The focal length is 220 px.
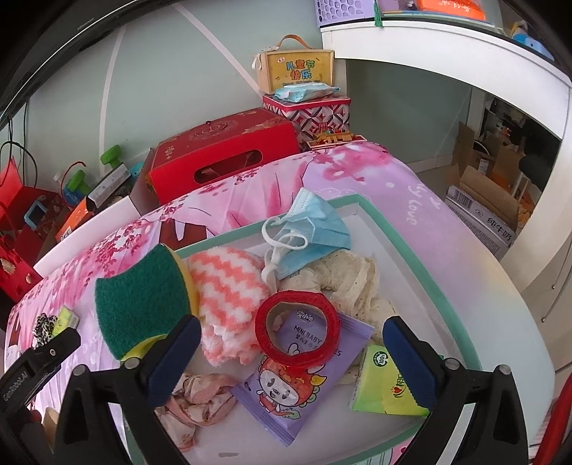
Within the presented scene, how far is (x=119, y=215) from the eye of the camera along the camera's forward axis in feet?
1.12

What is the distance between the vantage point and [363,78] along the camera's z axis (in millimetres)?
628

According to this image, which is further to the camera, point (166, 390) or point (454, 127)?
point (454, 127)

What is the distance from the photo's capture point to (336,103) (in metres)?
0.48

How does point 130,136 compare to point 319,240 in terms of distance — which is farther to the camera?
point 130,136

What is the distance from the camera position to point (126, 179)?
0.44 m

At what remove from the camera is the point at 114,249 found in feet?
0.96

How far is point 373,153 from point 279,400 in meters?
0.39

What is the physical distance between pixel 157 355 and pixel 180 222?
0.28 meters

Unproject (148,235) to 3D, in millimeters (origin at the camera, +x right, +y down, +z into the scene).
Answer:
(-226, -27, 300)

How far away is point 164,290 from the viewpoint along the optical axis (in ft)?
0.48

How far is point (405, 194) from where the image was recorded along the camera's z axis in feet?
0.93

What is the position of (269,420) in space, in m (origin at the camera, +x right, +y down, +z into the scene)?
(-0.014, 0.119, 0.123)

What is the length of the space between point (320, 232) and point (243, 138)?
35.7cm

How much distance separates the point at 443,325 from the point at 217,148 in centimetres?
47.8

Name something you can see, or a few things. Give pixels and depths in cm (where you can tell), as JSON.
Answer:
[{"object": "sponge", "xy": [143, 300], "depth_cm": 14.1}, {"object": "striped cloth", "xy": [228, 286], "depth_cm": 16.9}, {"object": "purple packet", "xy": [286, 389], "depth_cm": 12.9}, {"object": "red fabric ring", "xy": [297, 329]}, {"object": "tray", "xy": [402, 245], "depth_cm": 19.5}]

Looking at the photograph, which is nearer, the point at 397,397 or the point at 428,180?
the point at 397,397

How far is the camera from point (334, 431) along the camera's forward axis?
0.402 ft
